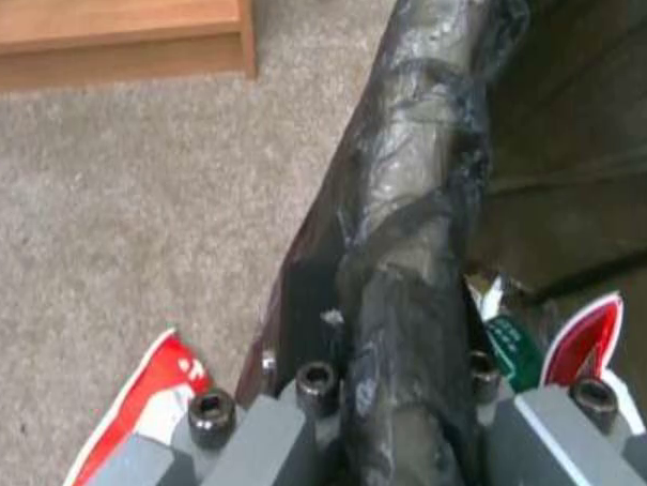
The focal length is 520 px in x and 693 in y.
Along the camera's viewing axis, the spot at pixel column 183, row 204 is 56.2 cm out.
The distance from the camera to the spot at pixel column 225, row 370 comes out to 48.7 cm.
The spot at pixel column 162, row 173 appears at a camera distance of 57.9 cm.
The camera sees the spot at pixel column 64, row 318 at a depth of 50.4 cm.
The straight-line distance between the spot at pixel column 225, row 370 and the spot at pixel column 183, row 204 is 15.4 cm.
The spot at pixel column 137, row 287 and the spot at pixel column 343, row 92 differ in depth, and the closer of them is the spot at pixel column 137, row 287.
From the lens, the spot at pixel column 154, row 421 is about 40.7 cm away.
